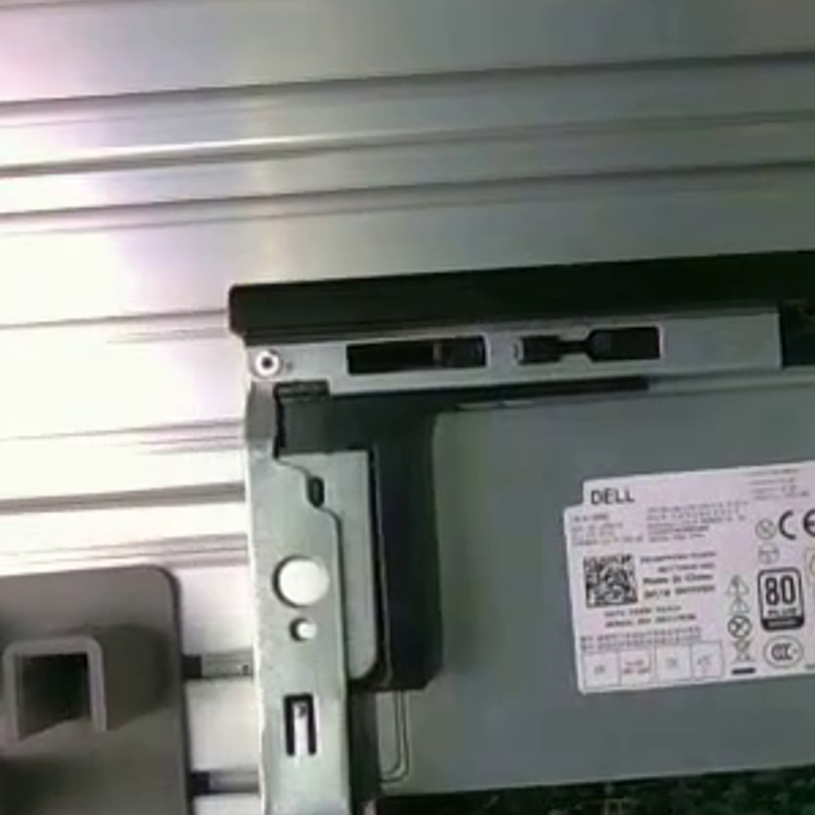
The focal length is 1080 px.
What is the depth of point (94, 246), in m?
0.377
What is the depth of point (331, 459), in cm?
20.4
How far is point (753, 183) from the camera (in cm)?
38.1
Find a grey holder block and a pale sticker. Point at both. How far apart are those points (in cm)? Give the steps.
Grey holder block: at (102, 677), depth ≈ 32.5 cm
Pale sticker: at (770, 571), depth ≈ 21.7 cm
Gap across the image ≈ 18.4 cm
Depth gap = 32.5 − 21.7 = 10.8 cm
Straight-line distance = √(gap across the image² + depth gap²) = √(18.4² + 10.8²) = 21.3 cm
